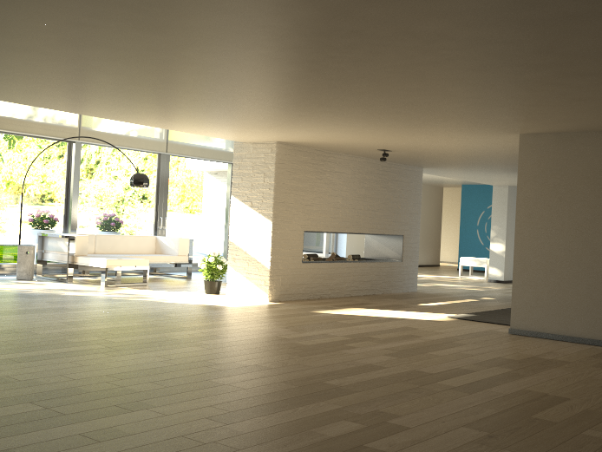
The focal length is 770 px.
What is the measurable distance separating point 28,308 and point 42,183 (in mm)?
4506

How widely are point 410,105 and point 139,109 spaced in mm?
2544

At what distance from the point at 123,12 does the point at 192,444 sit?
2072mm

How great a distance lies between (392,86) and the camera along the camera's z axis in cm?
541

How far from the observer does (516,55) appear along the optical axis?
435cm

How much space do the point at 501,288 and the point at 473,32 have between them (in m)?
10.9

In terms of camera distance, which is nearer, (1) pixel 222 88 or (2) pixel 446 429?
(2) pixel 446 429

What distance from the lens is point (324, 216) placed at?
10197 mm

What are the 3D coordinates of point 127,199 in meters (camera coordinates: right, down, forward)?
(-2.90, -0.44, 12.72)

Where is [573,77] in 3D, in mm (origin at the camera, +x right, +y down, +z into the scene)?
(1683, -919, 4883)

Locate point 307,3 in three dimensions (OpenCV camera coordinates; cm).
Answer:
(3, -100, 346)

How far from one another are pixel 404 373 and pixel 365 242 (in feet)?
23.4

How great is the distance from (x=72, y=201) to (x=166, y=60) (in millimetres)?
7481

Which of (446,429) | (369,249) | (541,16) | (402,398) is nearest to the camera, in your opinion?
(541,16)

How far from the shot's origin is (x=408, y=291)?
476 inches

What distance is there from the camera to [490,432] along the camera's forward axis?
3.81m

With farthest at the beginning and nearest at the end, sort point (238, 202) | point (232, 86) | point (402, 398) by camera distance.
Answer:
point (238, 202), point (232, 86), point (402, 398)

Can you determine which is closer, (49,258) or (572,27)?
(572,27)

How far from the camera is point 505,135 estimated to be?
7.86 metres

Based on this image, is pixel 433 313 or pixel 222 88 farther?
pixel 433 313

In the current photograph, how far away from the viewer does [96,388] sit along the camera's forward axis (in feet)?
13.7

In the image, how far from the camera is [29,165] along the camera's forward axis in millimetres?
11272

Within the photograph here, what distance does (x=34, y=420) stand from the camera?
3.45 meters
